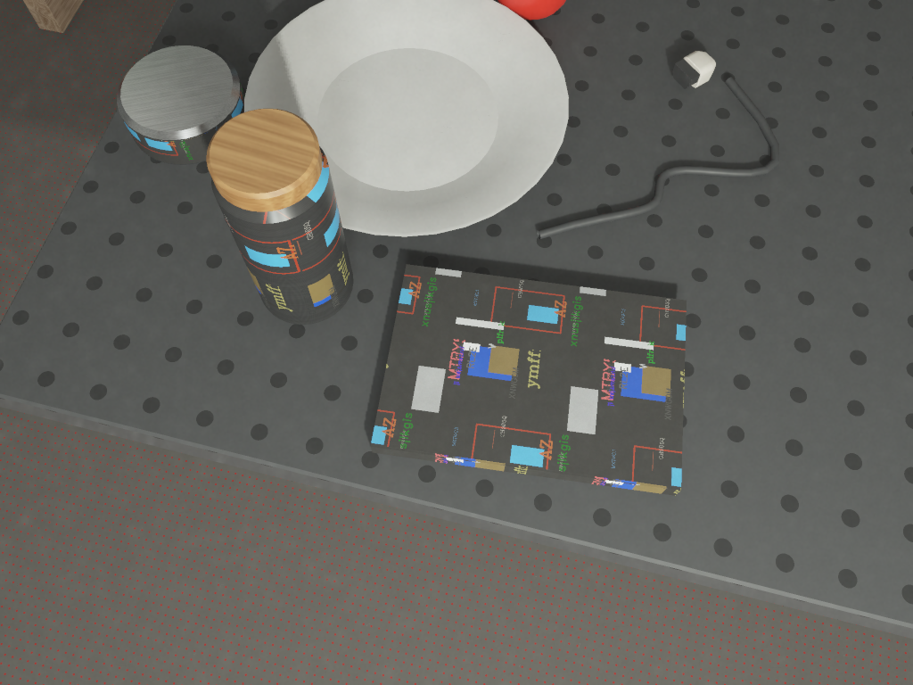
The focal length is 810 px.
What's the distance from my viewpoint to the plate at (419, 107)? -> 0.595 meters
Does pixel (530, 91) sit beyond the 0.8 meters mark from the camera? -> no
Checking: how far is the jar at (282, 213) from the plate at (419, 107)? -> 0.221 meters
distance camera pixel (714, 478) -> 0.483 meters
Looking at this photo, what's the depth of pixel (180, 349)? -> 0.517 meters
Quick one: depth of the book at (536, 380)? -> 0.495 meters
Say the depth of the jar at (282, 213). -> 0.411 meters
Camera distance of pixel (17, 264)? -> 1.299 meters
